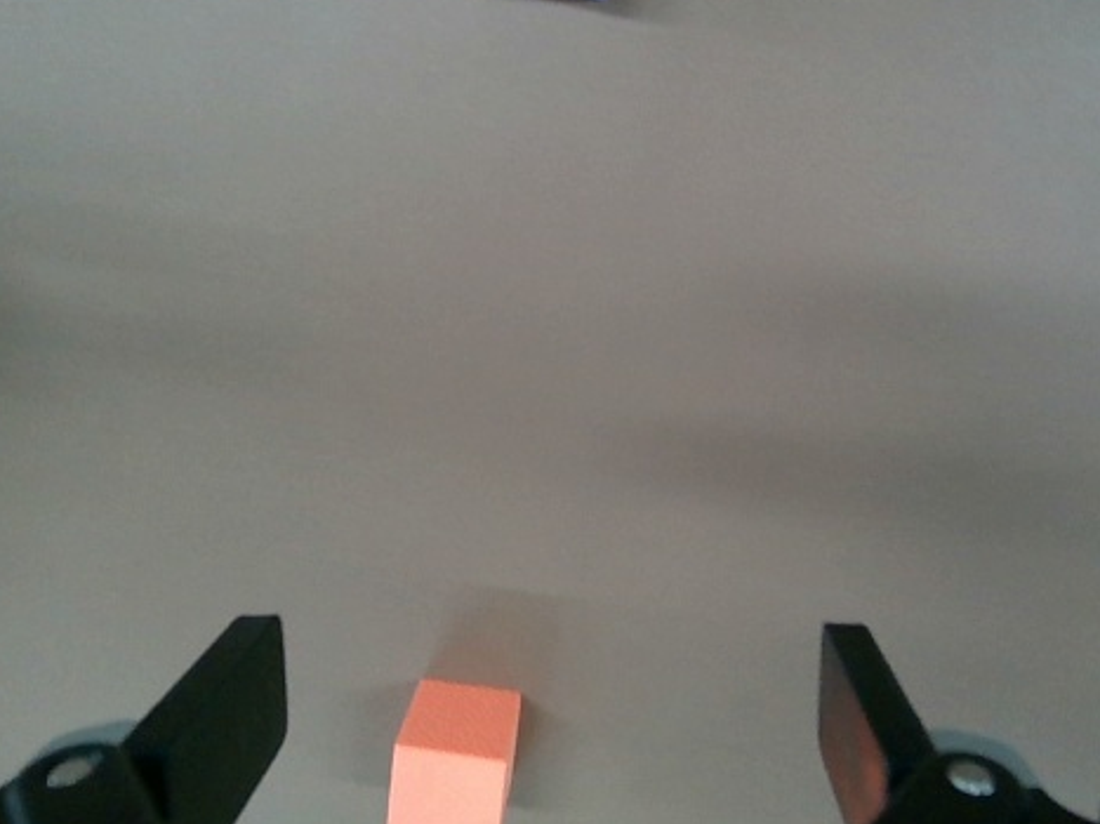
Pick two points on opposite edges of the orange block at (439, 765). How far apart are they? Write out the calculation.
Real span ≈ 6.5 cm
Edge pixels: (391, 758), (512, 776)
Span in the image = √((512 − 391)² + (776 − 758)²) = 122 px
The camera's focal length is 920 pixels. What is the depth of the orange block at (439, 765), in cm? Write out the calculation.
Distance from the camera = focal length × real span ÷ span in the image = 920 × 6.5 ÷ 122 = 49.0 cm
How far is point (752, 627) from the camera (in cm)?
51.6
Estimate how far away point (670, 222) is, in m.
0.46
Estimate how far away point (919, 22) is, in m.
0.44
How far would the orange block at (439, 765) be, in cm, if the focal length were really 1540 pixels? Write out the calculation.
Distance from the camera = focal length × real span ÷ span in the image = 1540 × 6.5 ÷ 122 = 82.0 cm
